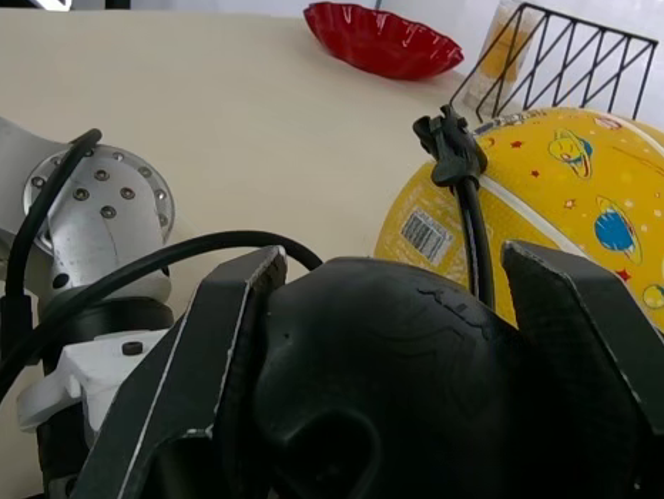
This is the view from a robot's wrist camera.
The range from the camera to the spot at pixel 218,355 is 7 centimeters.
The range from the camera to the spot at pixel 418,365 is 7 centimeters.
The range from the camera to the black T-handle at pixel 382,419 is 6 centimeters.
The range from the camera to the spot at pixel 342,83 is 73 centimeters.
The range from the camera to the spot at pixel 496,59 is 75 centimeters.
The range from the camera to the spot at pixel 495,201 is 23 centimeters.
